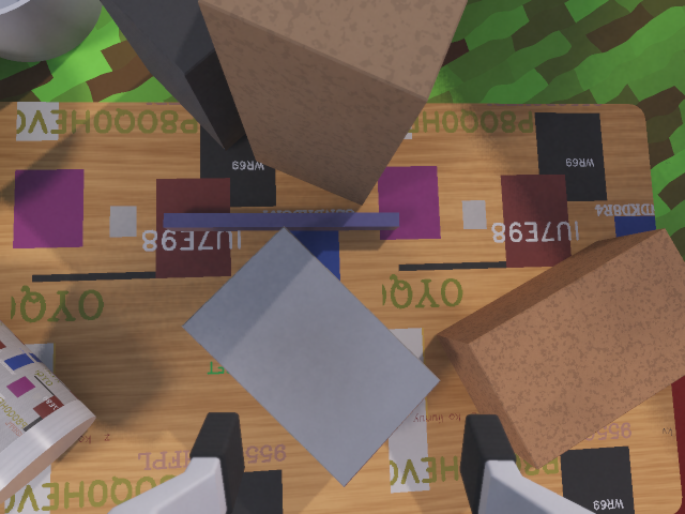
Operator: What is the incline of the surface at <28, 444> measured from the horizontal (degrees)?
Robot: 33 degrees
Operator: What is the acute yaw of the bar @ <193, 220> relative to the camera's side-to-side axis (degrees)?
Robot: 1 degree
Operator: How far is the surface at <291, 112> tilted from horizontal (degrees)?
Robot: 90 degrees
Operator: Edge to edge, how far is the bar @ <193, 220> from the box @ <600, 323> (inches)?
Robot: 3.3 inches
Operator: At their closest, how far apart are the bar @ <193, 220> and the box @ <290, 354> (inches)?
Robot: 0.2 inches
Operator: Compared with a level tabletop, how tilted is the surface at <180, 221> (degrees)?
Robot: 1 degree
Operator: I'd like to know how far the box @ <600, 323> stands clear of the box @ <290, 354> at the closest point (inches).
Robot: 0.9 inches
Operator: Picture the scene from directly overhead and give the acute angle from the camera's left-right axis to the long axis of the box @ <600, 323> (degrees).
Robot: 29 degrees
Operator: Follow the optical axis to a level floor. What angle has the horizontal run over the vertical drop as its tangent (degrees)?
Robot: 7 degrees
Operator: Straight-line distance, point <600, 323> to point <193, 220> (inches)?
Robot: 10.8 inches
